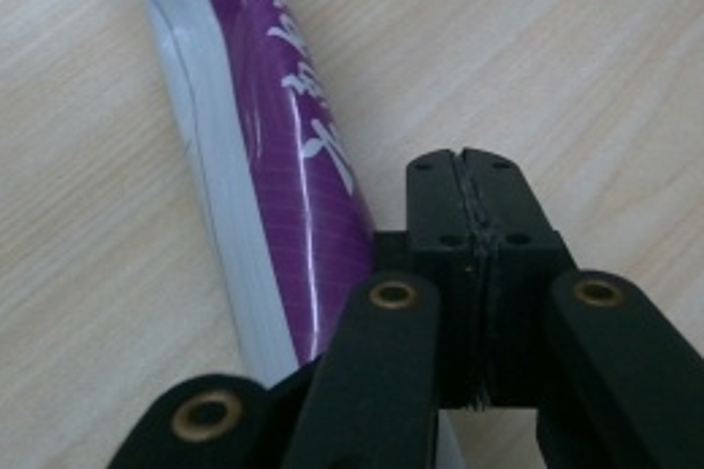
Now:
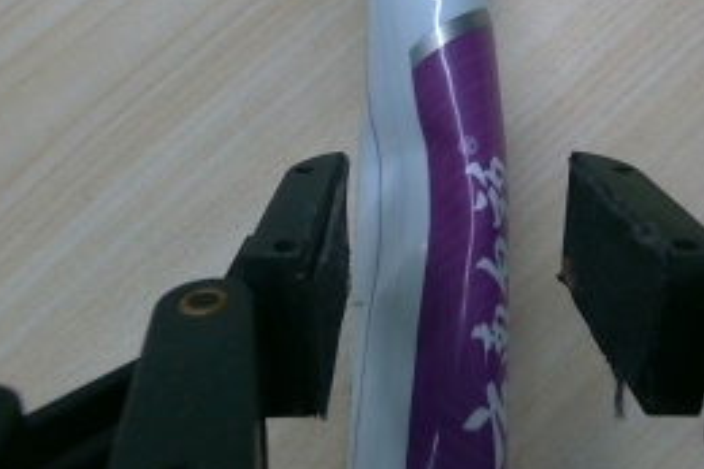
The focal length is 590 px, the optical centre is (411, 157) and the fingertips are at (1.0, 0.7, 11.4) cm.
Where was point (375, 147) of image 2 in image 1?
[161, 16]
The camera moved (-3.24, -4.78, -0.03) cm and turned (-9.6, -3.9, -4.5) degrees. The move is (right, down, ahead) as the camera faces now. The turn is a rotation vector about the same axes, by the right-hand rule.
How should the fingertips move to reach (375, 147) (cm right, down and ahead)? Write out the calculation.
Same point in image 1: (161, 16)
Lens distortion: small
Corrected for the turn = (161, 16) rotated by (9.6, 3.9, 4.5) degrees = (210, -107)
Shift in y = -107 − 147 = -254 px
Pixels from centre = -107 − 157 = -264 px
Depth = (focal length × move down − pixels from centre × move ahead) ÷ shift = (590 × (-4.78) − (-264) × (-0.03)) ÷ (-254) = (-2820.2 − 7.92) ÷ (-254) = -2828.12 ÷ (-254) = 11.1 cm
Right of the camera = (x − centre x) × depth ÷ focal length = (375 − 411) × 11.1 ÷ 590 = -0.7 cm
Down from the camera = (y − centre y) × depth ÷ focal length = (147 − 157) × 11.1 ÷ 590 = -0.2 cm
Offset = (right, down, depth) − fingertips = (-0.7, -0.2, 11.1) − (1.0, 0.7, 11.4) = (-1.7, -0.9, -0.3) cm
Would the fingertips close on that exact spot? yes
